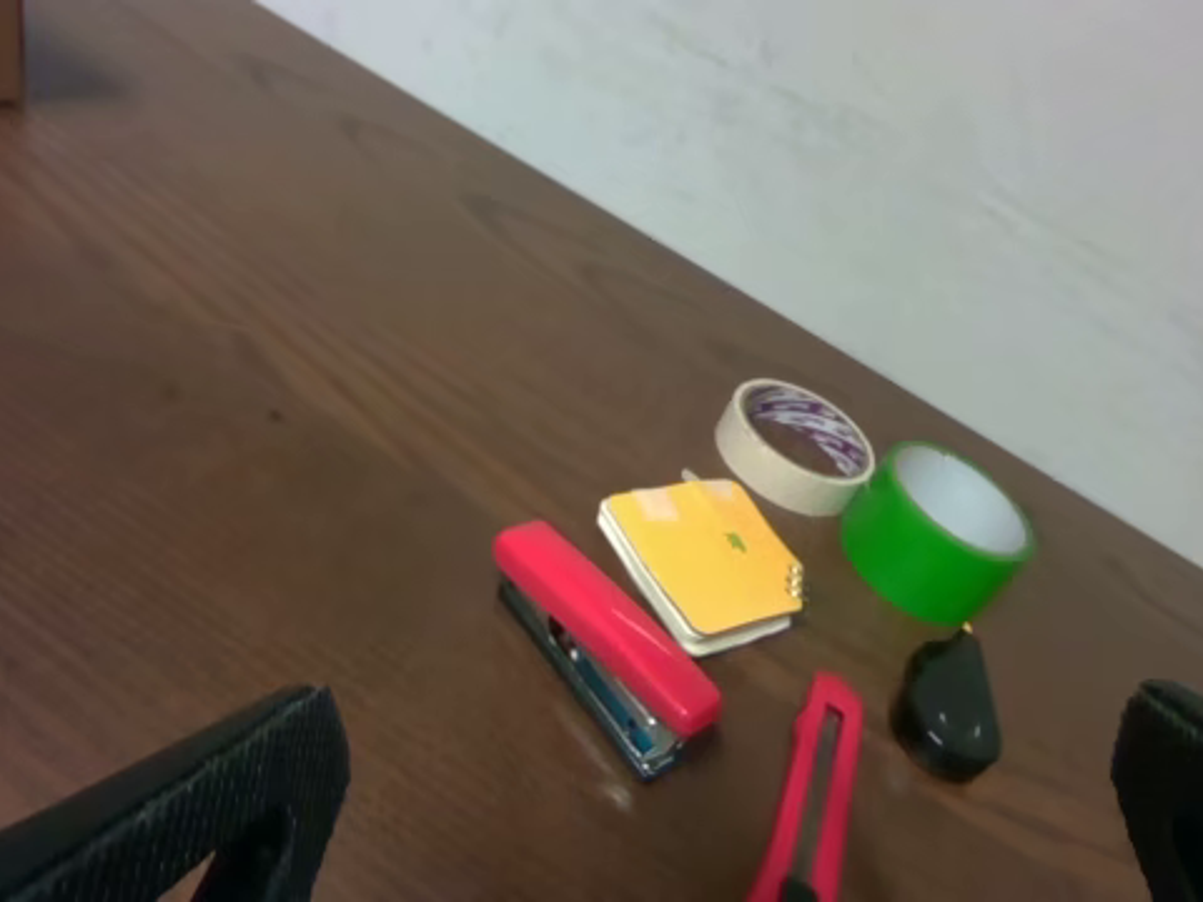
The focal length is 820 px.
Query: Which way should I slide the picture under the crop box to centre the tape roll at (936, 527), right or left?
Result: left
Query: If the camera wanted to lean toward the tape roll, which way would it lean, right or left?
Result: right
